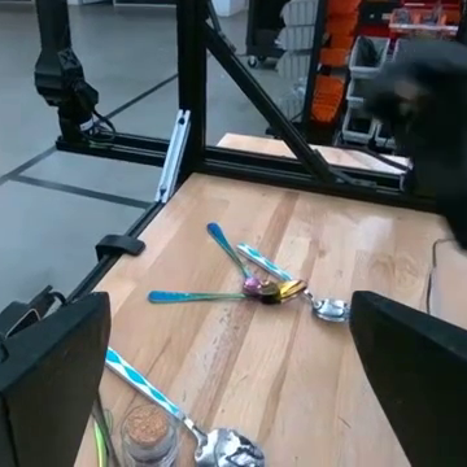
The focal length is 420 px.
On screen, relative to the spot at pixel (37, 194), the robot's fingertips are lower.
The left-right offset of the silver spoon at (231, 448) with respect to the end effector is 0.021 m to the right.
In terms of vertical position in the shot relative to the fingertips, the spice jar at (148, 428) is further down.
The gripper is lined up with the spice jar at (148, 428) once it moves 0.039 m to the left and 0.170 m down.
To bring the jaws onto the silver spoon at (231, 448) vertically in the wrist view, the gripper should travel 0.203 m down.
